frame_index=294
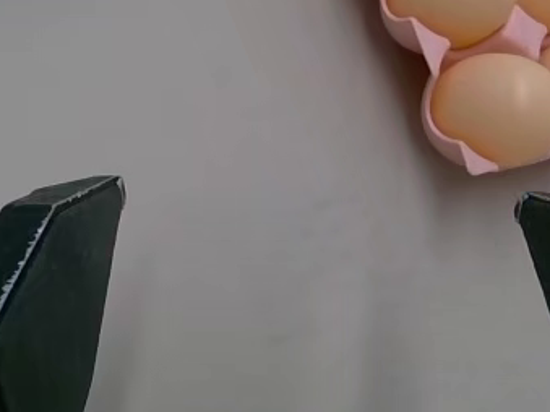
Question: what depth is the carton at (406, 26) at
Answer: Approximately 22.4 centimeters

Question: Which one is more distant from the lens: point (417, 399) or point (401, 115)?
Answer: Point (401, 115)

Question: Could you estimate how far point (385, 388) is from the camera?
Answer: Approximately 19.4 centimeters

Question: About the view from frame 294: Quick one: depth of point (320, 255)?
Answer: Approximately 20.6 centimeters

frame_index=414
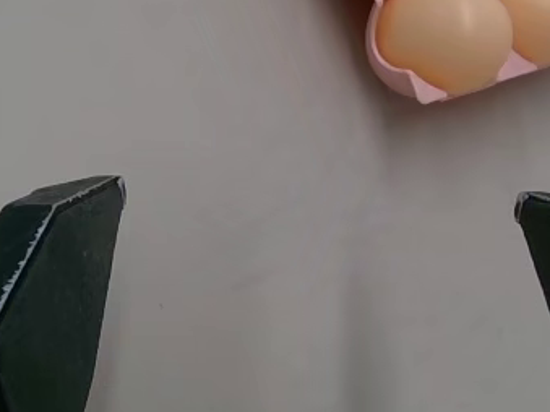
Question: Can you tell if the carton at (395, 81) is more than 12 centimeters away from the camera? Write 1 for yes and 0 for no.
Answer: 1

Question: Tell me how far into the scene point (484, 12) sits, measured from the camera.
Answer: Approximately 20.4 centimeters

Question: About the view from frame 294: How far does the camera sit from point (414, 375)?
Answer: Approximately 19.9 centimeters

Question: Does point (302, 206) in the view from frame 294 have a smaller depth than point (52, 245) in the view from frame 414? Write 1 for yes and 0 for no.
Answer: 0

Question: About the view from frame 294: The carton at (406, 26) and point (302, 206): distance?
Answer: Approximately 7.5 centimeters

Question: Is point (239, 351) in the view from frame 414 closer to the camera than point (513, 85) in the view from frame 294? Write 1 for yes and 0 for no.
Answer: 1

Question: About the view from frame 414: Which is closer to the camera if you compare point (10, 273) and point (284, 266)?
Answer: Point (10, 273)

